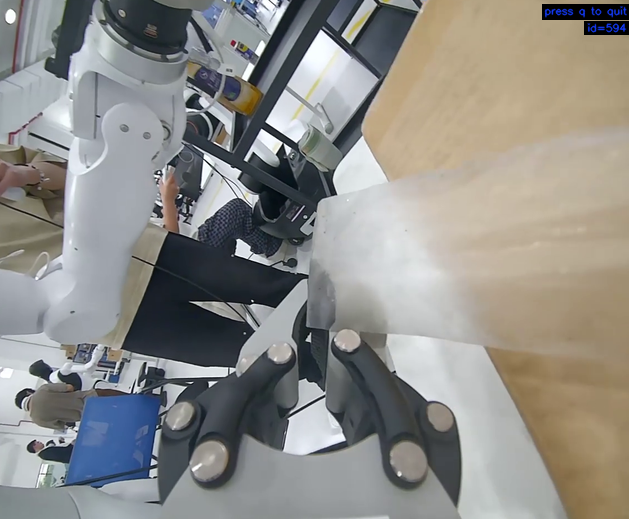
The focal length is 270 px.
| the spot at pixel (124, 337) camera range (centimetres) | 61 |
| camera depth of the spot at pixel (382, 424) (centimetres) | 6 |
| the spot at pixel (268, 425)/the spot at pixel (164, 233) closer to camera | spot at pixel (268, 425) |
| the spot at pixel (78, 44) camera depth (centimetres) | 40 |
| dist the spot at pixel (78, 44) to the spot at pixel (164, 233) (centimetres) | 41 |
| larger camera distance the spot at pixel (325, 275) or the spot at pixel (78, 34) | spot at pixel (78, 34) |
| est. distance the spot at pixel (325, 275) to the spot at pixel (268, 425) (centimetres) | 6 |
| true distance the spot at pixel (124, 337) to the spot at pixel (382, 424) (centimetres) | 72 |
